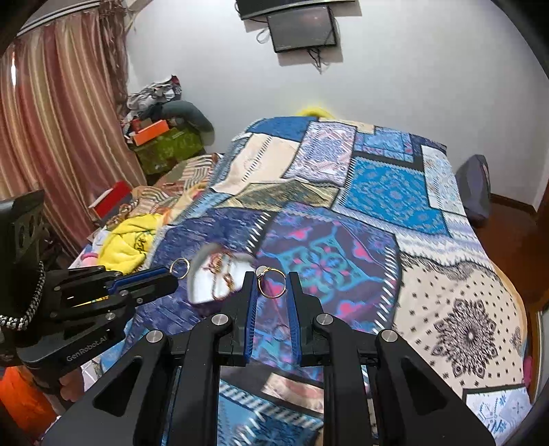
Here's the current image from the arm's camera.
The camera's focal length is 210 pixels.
What is the distance between the camera and the surface at 285,389?
The z-distance from the camera to the surface at 285,389 is 17.1 cm.

Let me know how far beyond the surface at 236,384 the surface at 235,105 sits along the viewing direction.
Depth-wise, the surface at 235,105 exceeds the surface at 236,384 by 124.1 cm.

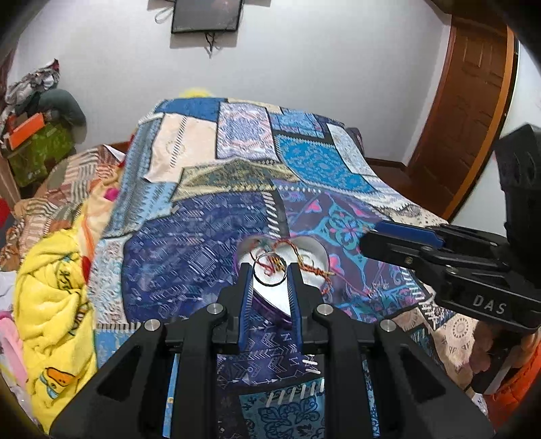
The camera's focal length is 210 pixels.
What is the distance between the camera and the surface at 359,223?
The z-distance from the camera to the surface at 359,223 is 30.4 cm.

Let me know how far beyond the surface at 287,222 the surface at 405,105 sits along the viewing direction.
Depth-wise, the surface at 405,105 exceeds the surface at 287,222 by 117.0 cm.

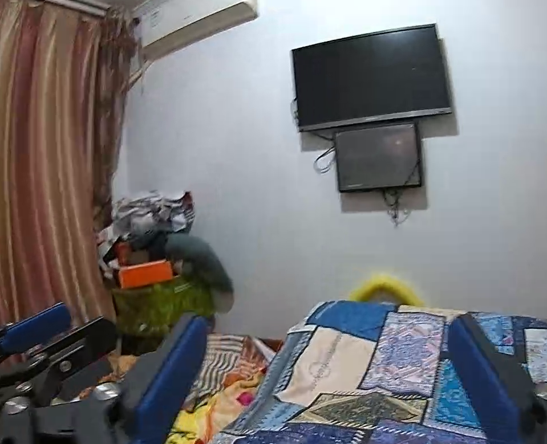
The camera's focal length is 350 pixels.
What is the distance between the camera and the surface at 268,401?
The z-distance from the camera to the surface at 268,401 is 66.0 cm.

Let me know how far beyond the surface at 249,375 the surface at 73,102 sits along the viewing direction.
Depth-wise, the surface at 73,102 exceeds the surface at 249,375 by 78.0 cm.

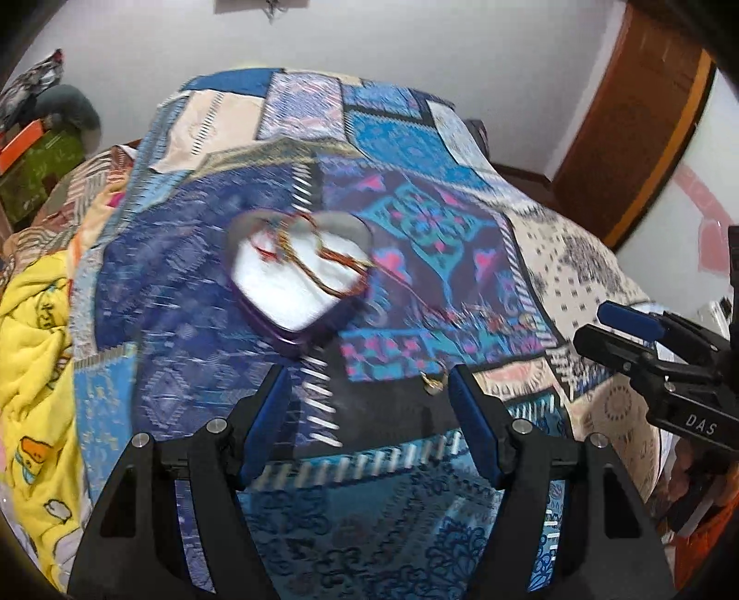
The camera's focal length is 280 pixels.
What is the distance between the camera and the surface at 416,265?
The z-distance from the camera to the surface at 416,265 is 22.2 cm.

Let me know how far beyond the surface at 438,327 the surface at 433,122 sits along the viewing direction.
Depth-wise, the surface at 433,122 exceeds the surface at 438,327 by 37.9 cm.

